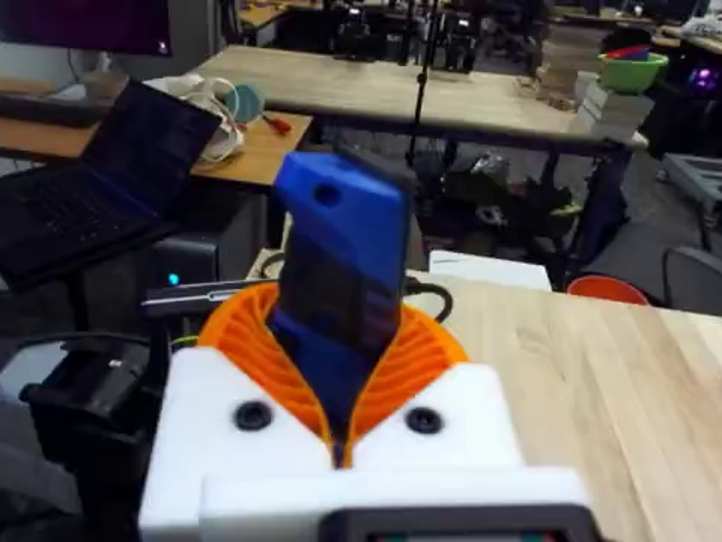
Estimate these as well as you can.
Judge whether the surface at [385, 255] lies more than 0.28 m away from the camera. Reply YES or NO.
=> NO.
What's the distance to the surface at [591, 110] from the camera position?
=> From where the picture was taken, the surface at [591, 110] is about 2.14 m away.
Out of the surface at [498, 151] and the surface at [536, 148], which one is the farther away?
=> As for the surface at [498, 151] and the surface at [536, 148], the farther away is the surface at [498, 151].
